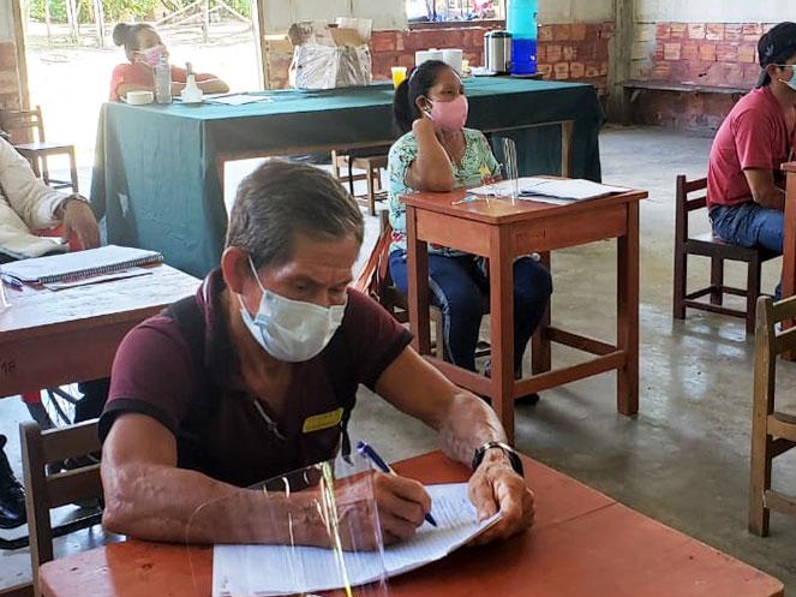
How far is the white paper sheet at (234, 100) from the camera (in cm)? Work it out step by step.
Edges: (205, 101), (270, 98)
Actual span ≈ 31.5 cm
Span in the image = √((270 - 205)² + (101 - 98)²) = 65 px
Focal length ≈ 1090 px
Distance = focal length · actual span / span in the image = 1090 · 31.5 / 65 = 528.2 cm
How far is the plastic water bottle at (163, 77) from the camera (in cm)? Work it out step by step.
Edges: (163, 57), (162, 103)
Actual span ≈ 21.8 cm
Span in the image = √((163 - 162)² + (103 - 57)²) = 46 px
Distance = focal length · actual span / span in the image = 1090 · 21.8 / 46 = 516.6 cm
